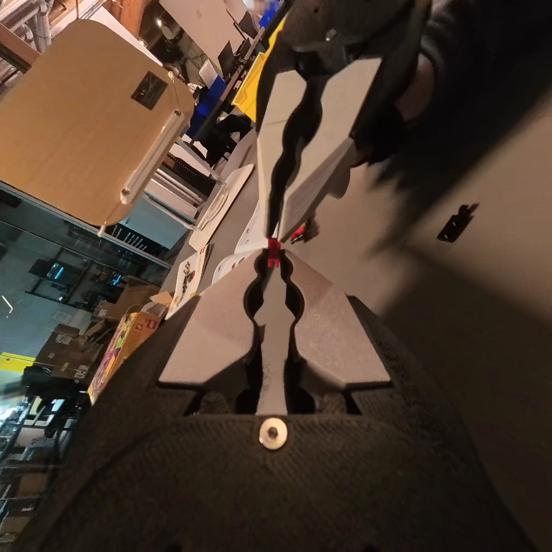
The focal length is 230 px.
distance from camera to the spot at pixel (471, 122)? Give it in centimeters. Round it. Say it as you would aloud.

Sixteen centimetres

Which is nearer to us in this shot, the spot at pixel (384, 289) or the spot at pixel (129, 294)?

The spot at pixel (384, 289)

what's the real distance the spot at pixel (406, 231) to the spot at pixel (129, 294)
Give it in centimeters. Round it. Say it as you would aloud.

Two hundred ninety-three centimetres

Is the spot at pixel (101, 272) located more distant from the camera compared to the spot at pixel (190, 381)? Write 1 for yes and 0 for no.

1

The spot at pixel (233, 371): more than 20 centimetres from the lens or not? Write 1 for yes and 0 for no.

0

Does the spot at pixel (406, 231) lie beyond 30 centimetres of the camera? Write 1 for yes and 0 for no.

0

